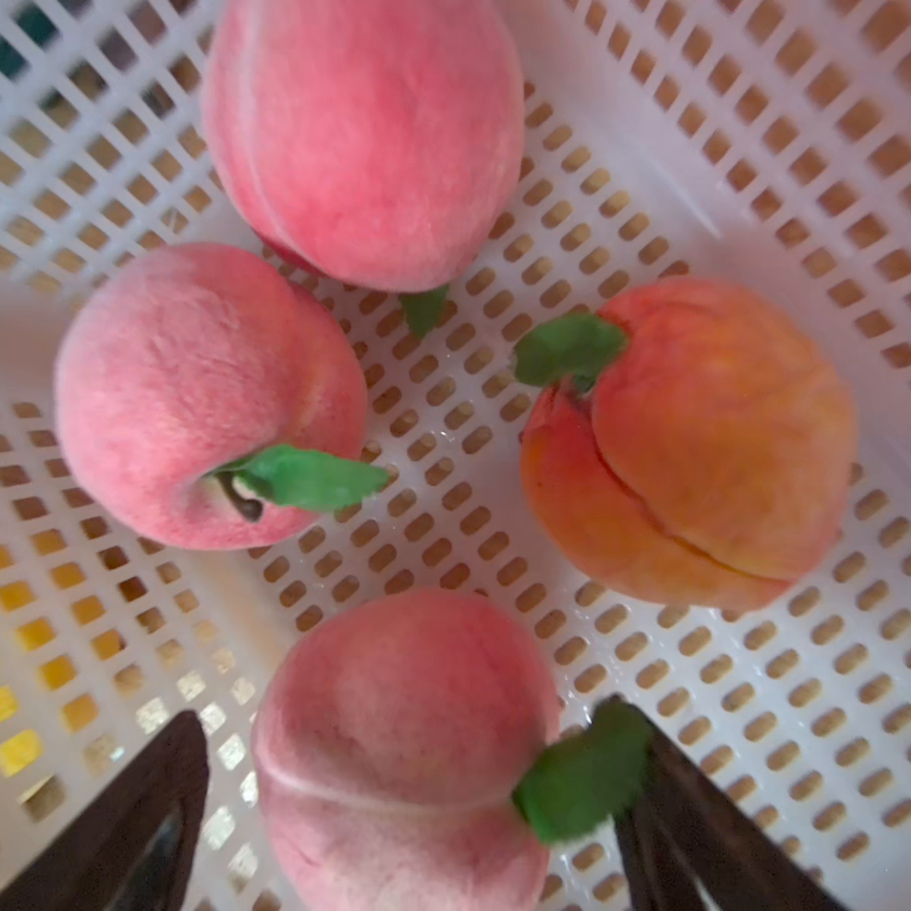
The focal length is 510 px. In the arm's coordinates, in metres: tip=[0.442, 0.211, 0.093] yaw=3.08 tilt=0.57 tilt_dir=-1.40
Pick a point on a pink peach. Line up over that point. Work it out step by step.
Pink peach: pixel (386, 670)
Where the gripper would land: (409, 737)
Gap right in the picture: about -0.004 m
Gap up in the picture: about 0.011 m
Picture right, in the arm's axes = (cos(yaw), sin(yaw)) = (cos(3.08), sin(3.08)) = (-0.998, 0.062)
Picture up, in the arm's axes = (-sin(yaw), cos(yaw)) = (-0.062, -0.998)
Move = gap right * picture right + gap up * picture up = -0.004 * (-0.998, 0.062) + 0.011 * (-0.062, -0.998) = (0.003, -0.011) m
Goal = tip + move = (0.442, 0.211) + (0.003, -0.011) = (0.445, 0.200) m
Length of the move = sqrt(0.003^2 + (-0.011)^2) = 0.011 m
Lined up to begin with (within 0.02 m)? 0.011 < 0.02, so yes
